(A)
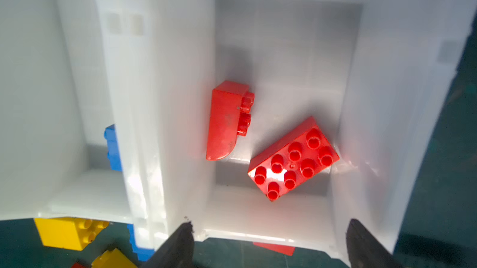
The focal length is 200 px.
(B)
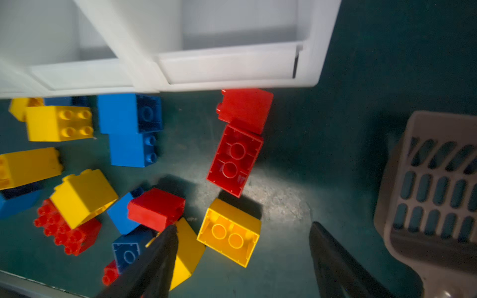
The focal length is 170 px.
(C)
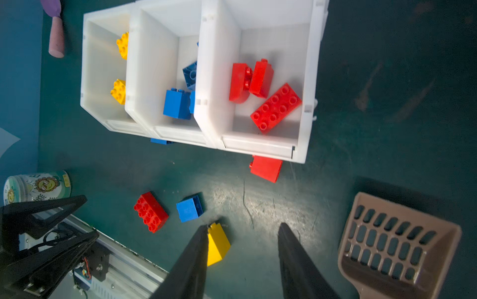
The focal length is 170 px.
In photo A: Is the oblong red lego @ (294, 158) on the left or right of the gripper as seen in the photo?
For the oblong red lego @ (294, 158), it's right.
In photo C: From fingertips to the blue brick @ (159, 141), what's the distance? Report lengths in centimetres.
roughly 25.6 centimetres
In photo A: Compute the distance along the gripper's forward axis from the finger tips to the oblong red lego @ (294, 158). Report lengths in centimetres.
5.7 centimetres more.
